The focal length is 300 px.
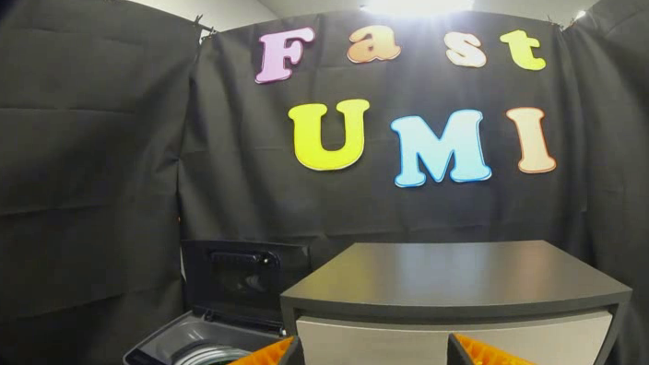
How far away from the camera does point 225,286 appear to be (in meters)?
0.660

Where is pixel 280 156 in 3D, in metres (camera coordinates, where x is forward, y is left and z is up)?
(1.184, 0.175, 0.120)

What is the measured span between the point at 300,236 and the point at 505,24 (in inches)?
55.05

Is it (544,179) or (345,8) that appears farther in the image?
(345,8)

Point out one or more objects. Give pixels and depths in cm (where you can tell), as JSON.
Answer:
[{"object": "ceiling lights", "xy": [417, 0], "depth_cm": 213.1}, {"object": "washing machine", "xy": [187, 351], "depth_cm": 58.6}, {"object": "black cloth wall", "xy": [68, 147]}, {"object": "cabinet", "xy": [459, 282], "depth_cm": 29.9}]

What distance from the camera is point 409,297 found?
277 mm

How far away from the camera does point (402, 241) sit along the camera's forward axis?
3.395 feet

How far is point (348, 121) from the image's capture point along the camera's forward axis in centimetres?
115.8

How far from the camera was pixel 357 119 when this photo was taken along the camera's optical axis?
115.0cm

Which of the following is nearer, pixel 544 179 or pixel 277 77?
pixel 544 179

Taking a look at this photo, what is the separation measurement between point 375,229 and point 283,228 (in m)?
0.349

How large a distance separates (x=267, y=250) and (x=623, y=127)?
1172mm

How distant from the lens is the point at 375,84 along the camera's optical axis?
1150 millimetres

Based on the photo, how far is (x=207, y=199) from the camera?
1.147 meters

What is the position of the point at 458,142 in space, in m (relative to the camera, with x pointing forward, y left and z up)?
(1.000, -0.472, 0.175)

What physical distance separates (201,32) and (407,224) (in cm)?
150.1

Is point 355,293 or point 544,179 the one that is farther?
point 544,179

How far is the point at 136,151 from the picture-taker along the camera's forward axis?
100.8 centimetres
